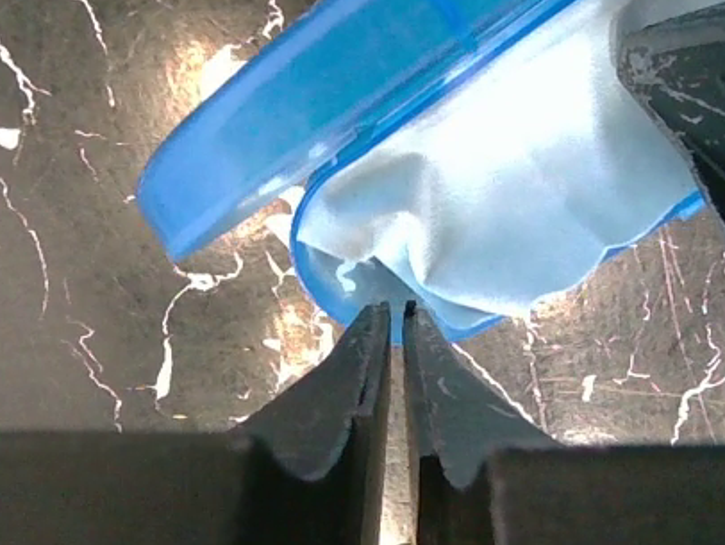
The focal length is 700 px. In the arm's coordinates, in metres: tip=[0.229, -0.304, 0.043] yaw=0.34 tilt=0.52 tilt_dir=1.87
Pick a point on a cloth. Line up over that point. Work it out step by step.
Cloth: at (486, 208)
Spot straight below the gripper: (394, 292)
Error right in the picture ≈ 0.021 m
Error up in the picture ≈ 0.018 m
Picture right, in the arm's axes = (cos(yaw), sin(yaw)) = (cos(0.34), sin(0.34)) = (0.943, 0.333)
Picture up, in the arm's axes = (-sin(yaw), cos(yaw)) = (-0.333, 0.943)
Move = error right × picture right + error up × picture up = 0.021 × (0.943, 0.333) + 0.018 × (-0.333, 0.943) = (0.014, 0.024) m
New position = tip + move = (0.229, -0.304) + (0.014, 0.024) = (0.243, -0.280) m
Distance to move = √(0.014² + 0.024²) = 0.028 m
Lined up to begin with (within 0.02 m)? 0.028 ≥ 0.02, so no
